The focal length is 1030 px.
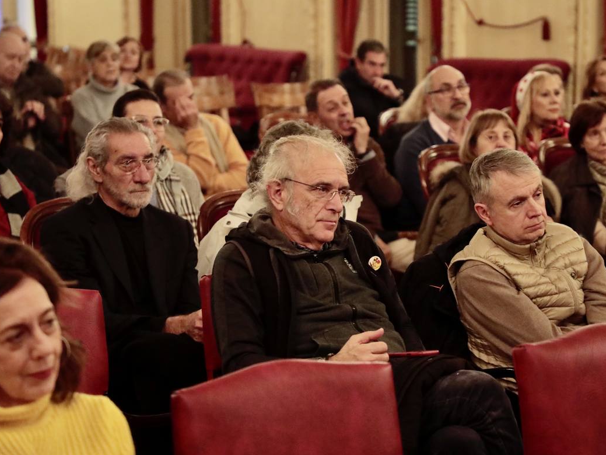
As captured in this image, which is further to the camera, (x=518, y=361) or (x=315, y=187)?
(x=315, y=187)

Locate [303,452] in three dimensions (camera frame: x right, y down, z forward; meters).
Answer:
(0.00, 0.44, 2.02)

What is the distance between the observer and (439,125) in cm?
576

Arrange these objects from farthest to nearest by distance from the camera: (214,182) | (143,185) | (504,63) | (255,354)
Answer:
(504,63), (214,182), (143,185), (255,354)

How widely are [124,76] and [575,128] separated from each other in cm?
530

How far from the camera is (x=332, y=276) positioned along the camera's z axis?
279cm

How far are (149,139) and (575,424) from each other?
6.21 feet

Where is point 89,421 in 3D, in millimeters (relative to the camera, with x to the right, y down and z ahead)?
(-389, 353, 1903)

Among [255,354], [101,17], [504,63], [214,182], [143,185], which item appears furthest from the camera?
[101,17]

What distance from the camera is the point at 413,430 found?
97.7 inches

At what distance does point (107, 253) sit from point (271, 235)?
0.73 metres

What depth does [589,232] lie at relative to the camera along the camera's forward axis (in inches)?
186

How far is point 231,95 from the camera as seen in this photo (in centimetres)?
1031

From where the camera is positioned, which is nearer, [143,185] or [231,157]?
[143,185]

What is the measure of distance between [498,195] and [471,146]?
4.86ft

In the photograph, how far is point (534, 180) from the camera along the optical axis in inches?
118

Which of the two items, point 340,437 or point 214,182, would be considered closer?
point 340,437

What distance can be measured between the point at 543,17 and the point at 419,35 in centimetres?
144

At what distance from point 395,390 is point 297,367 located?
1.73 ft

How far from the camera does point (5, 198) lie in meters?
4.02

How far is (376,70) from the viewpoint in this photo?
8.07 meters

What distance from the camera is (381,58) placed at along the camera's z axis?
8.06 meters

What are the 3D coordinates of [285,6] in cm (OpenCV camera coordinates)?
(-19, -239, 1122)
